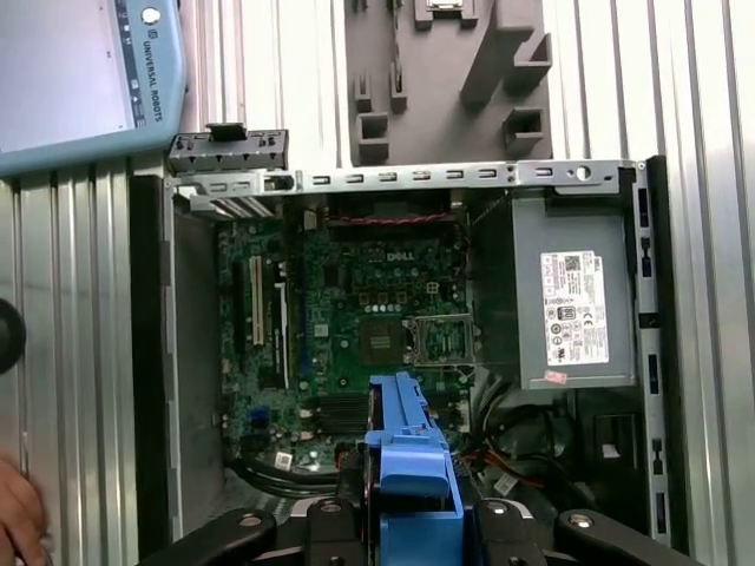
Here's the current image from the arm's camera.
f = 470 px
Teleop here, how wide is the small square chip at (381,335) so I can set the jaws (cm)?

4.4

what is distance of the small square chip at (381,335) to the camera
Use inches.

17.9

